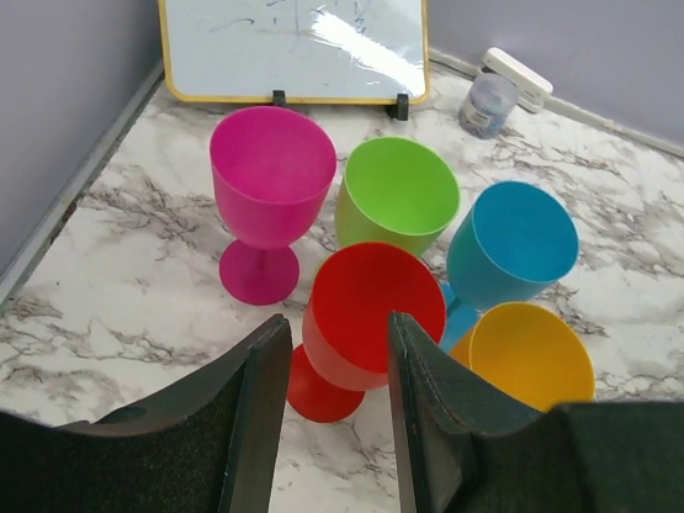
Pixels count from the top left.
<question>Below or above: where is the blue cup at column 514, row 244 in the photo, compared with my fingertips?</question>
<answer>above</answer>
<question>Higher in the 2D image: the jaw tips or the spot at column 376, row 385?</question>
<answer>the jaw tips</answer>
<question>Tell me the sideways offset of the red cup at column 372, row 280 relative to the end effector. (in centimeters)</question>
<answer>1.5 cm to the right</answer>
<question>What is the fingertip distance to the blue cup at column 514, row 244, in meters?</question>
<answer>0.284 m</answer>
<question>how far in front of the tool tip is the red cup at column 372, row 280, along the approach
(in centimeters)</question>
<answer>10.2 cm</answer>
